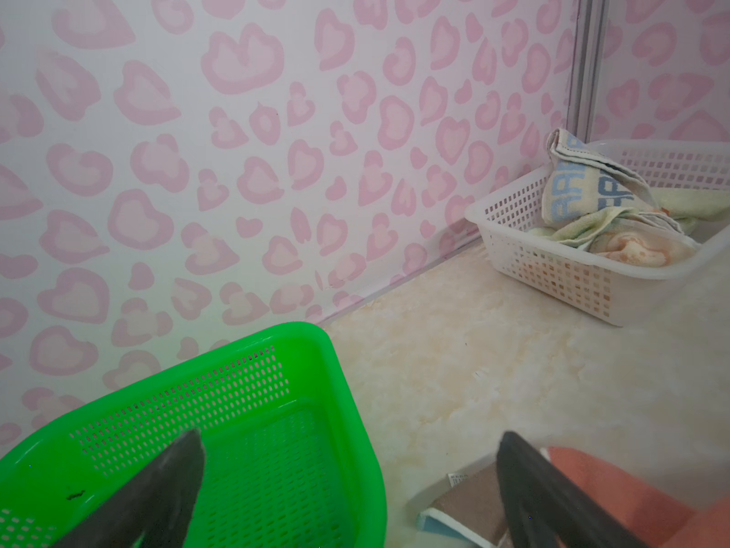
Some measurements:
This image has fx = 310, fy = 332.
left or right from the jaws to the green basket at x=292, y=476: left
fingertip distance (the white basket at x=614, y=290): 14.8 inches
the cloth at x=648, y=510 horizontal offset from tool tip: right 8.3 inches
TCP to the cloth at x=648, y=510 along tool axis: 2.2 inches
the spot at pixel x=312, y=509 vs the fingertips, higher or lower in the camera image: lower
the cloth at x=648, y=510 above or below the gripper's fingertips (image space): below
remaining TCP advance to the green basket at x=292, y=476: 5.4 inches
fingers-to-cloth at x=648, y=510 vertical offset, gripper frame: down 5.7 inches
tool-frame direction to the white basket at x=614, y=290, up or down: down
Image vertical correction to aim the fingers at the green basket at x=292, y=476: down
